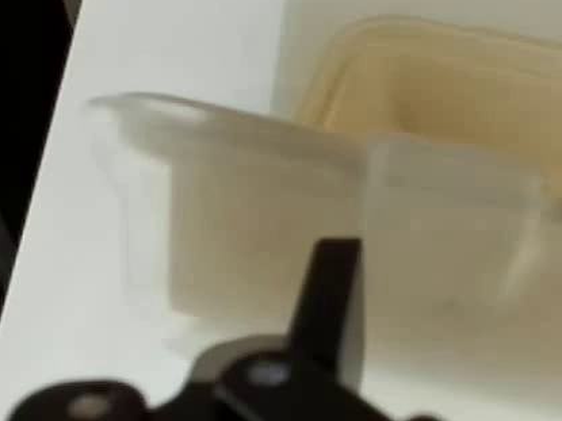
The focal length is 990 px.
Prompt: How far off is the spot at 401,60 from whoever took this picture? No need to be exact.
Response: That's 39 cm.

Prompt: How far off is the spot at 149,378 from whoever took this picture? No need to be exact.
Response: That's 35 cm.

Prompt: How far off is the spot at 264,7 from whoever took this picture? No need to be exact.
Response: That's 47 cm.

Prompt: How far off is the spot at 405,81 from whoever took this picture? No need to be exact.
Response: That's 39 cm.

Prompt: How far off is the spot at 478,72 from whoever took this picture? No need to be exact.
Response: That's 38 cm.

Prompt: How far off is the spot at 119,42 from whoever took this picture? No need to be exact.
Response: That's 46 cm.

